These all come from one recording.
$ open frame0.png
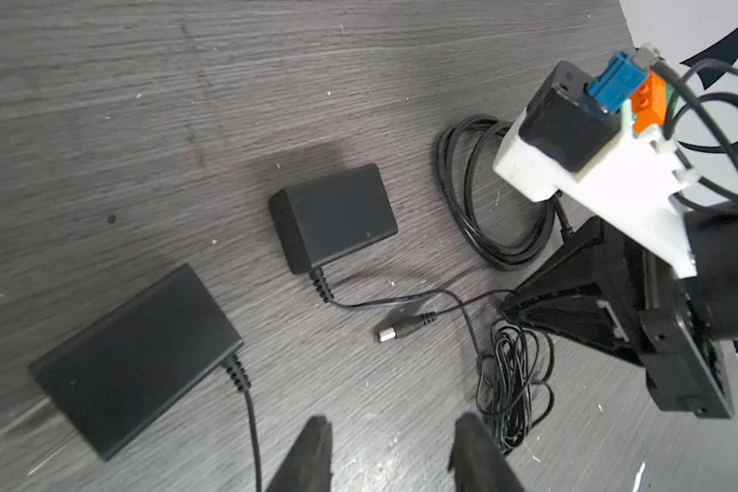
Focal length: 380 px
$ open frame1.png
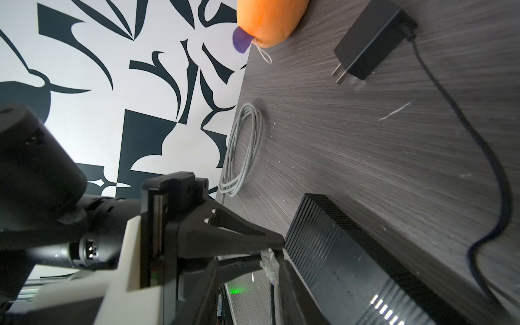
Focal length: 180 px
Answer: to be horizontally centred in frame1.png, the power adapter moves left.
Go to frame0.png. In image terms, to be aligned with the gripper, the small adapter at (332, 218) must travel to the right.
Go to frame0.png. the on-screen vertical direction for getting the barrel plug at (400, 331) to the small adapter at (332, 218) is up
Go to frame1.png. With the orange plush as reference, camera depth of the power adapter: closer.
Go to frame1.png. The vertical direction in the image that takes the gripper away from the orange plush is down.
